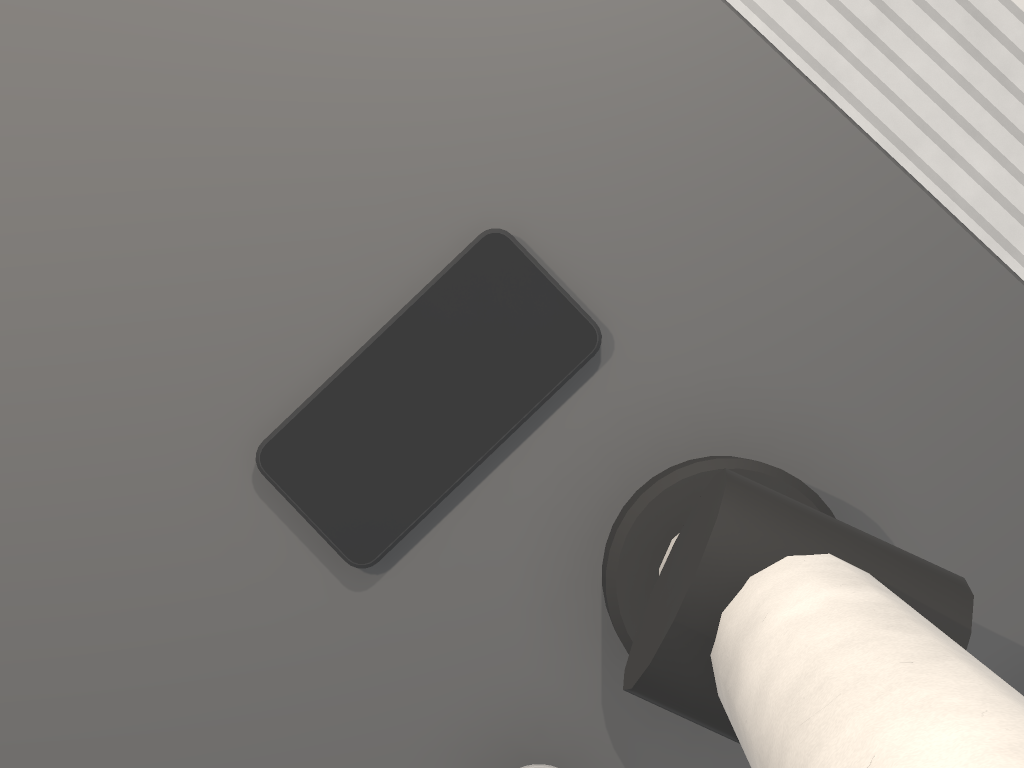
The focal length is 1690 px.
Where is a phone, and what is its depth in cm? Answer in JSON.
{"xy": [428, 398], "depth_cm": 69.5}
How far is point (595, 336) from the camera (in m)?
0.696
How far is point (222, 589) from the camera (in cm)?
70.3
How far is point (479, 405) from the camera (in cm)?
69.6
